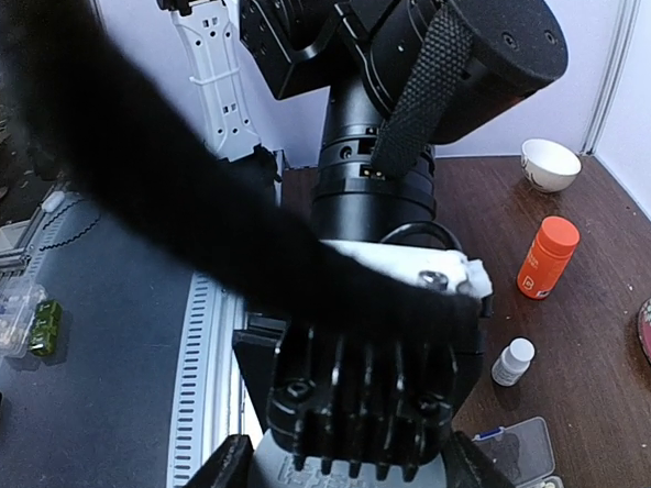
I need the distance from the fingertips to the white bottle.
roughly 31.5 cm
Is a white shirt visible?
no
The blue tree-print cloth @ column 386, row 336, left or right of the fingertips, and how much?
not in the image
